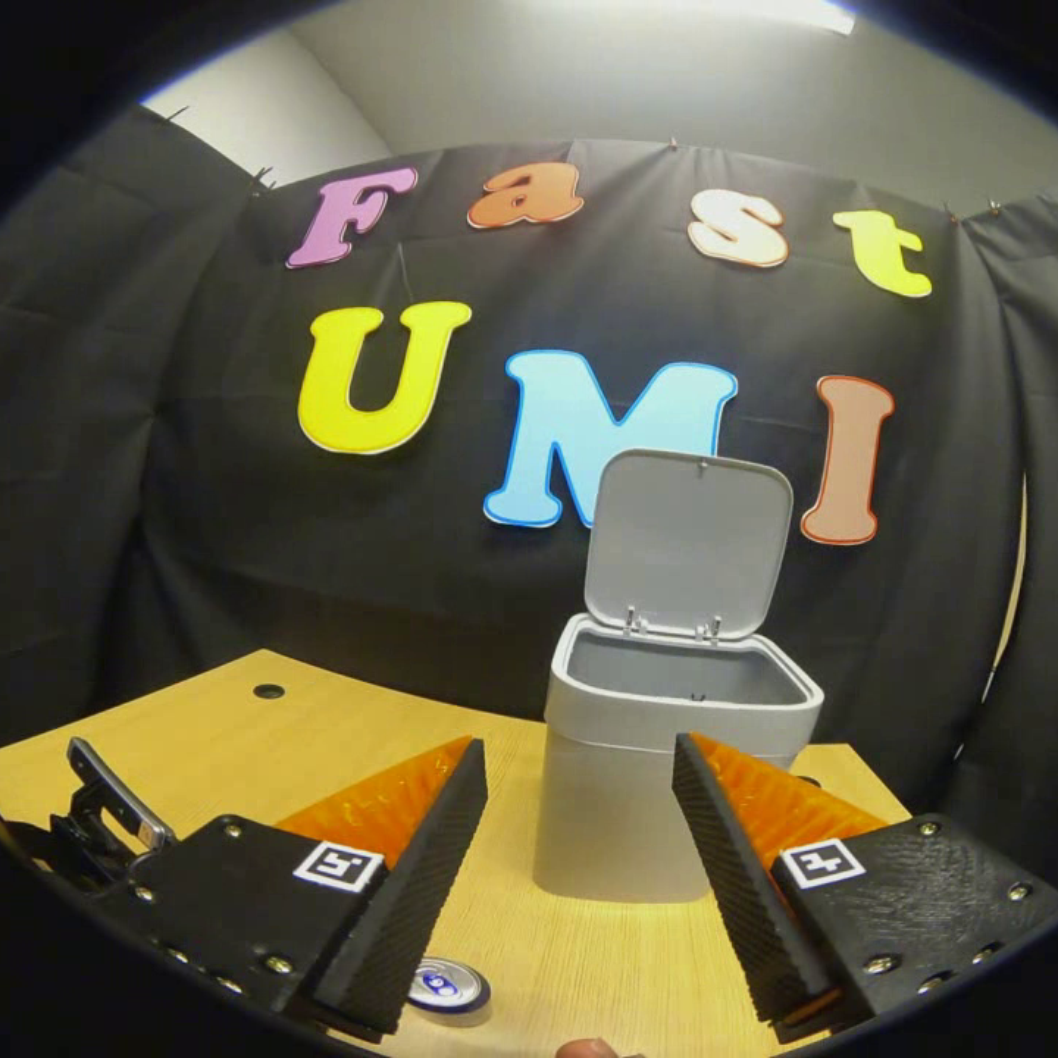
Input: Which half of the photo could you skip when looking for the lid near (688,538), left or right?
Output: left
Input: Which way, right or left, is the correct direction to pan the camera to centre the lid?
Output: right
